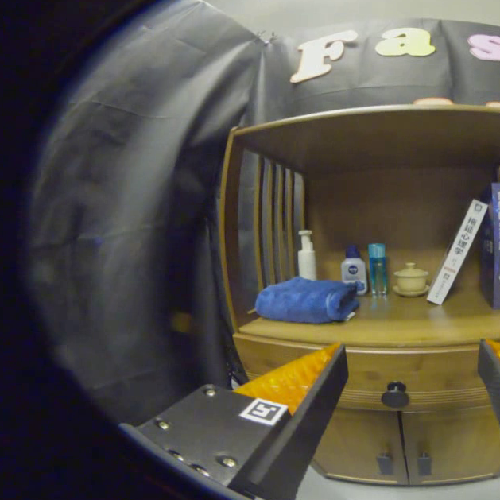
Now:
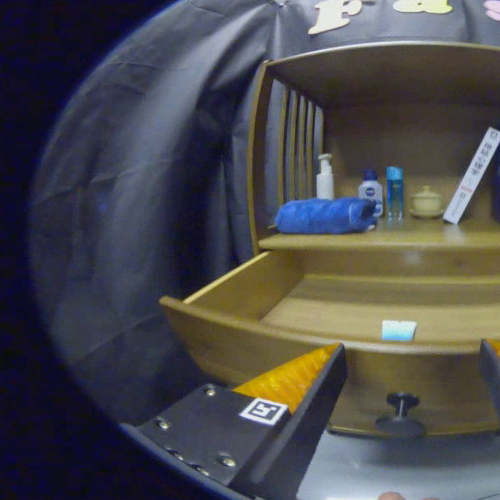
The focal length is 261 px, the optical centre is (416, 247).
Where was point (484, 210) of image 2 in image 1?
[471, 280]
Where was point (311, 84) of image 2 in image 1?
[287, 152]
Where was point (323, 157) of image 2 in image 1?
[303, 233]
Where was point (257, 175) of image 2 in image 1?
[233, 262]
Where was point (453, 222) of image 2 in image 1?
[438, 304]
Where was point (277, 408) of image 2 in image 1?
on the gripper
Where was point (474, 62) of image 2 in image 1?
[455, 126]
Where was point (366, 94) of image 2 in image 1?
[344, 161]
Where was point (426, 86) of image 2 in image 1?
[406, 152]
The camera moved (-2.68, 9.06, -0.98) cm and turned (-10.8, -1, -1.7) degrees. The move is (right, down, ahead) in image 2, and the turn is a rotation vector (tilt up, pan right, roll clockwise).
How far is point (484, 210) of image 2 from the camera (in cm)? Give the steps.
In image 1: (471, 280)
Lens distortion: too large to triangulate
Depth by eye ≈ 67.6 cm
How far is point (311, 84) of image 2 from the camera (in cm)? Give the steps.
In image 1: (287, 152)
Lens distortion: too large to triangulate
Depth by eye ≈ 43.3 cm
